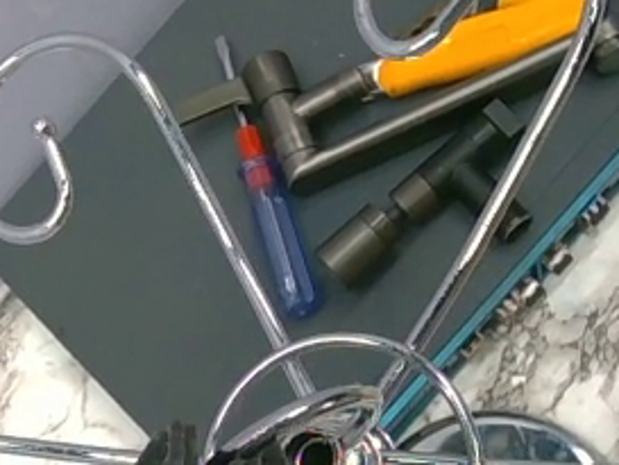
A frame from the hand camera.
[INFO] pixel (520, 370) camera depth: 48.9cm.
[INFO] depth at pixel (617, 134): 47.8cm.
[INFO] pixel (511, 98) distance to camera: 49.7cm.
[INFO] pixel (100, 277) depth estimate: 53.8cm.
